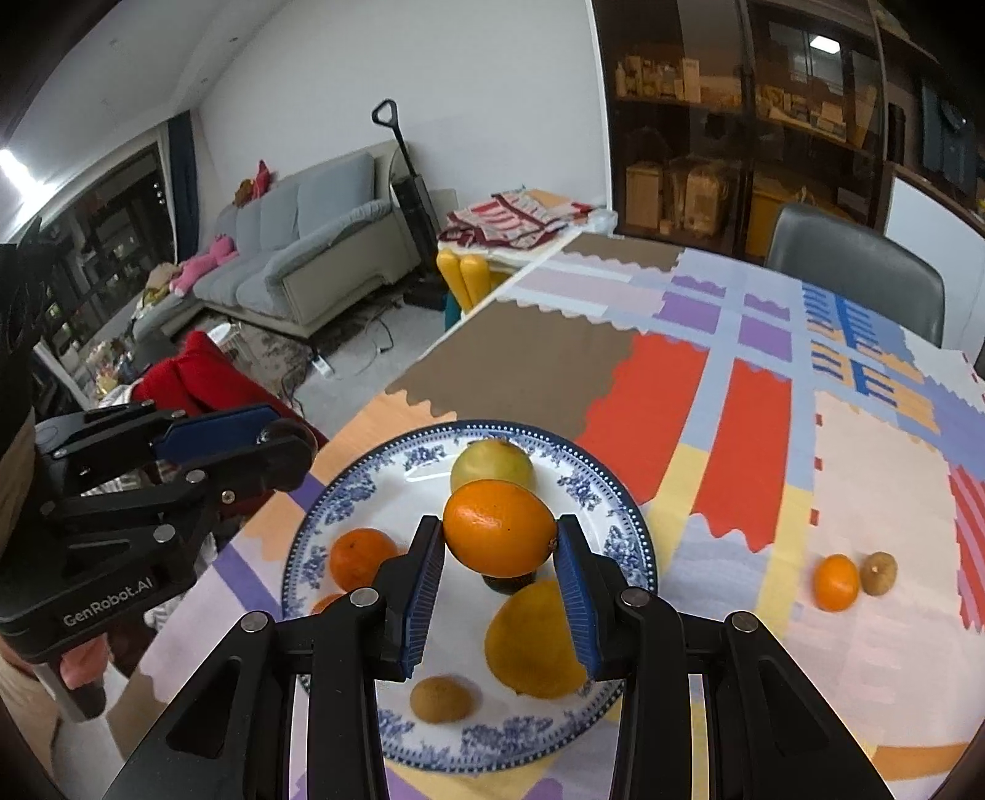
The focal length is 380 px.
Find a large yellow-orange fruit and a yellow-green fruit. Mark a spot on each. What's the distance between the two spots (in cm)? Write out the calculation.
Large yellow-orange fruit: pixel (500, 532), depth ≈ 10.7 cm
Yellow-green fruit: pixel (487, 460), depth ≈ 20.3 cm
Difference across the image ≈ 1.4 cm
Depth difference = 20.3 - 10.7 = 9.6 cm
Straight-line distance = √(difference across the image² + depth difference²) = √(1.4² + 9.6²) = 9.7 cm
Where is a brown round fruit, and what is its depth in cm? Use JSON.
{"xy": [439, 698], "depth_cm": 14.1}
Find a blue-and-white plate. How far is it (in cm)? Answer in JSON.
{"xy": [398, 484], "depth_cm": 25.1}
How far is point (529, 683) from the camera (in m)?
0.130
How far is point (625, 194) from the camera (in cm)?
103.6
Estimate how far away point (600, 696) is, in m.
0.141
